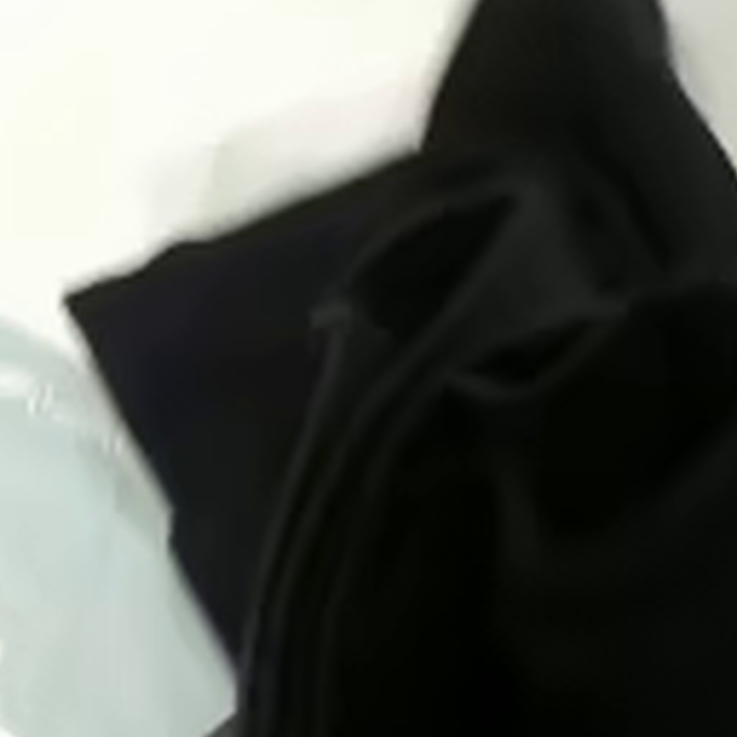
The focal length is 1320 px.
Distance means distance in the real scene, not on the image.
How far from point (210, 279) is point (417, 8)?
92 mm

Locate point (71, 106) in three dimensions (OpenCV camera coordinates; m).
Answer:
(-0.097, -0.085, 0.434)

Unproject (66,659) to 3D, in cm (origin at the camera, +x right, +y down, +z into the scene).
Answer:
(-10.1, 9.7, 42.8)

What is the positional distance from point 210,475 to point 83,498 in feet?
0.25

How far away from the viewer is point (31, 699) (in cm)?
43.6

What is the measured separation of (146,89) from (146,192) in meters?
0.03

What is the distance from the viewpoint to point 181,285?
1.250 feet

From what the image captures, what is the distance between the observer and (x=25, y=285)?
44.4cm

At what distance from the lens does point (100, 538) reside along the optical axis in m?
0.42

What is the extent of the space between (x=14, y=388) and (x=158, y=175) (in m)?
0.09

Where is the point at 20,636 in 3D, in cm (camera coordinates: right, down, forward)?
(-12.0, 9.2, 44.0)

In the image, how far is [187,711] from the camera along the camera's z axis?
40.0cm

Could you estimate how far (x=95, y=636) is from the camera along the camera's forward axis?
1.384 ft

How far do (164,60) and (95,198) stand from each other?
0.05 metres

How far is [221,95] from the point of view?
401 millimetres

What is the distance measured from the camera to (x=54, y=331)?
1.429 ft

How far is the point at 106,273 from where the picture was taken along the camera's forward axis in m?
0.40

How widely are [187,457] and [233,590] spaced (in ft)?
0.13
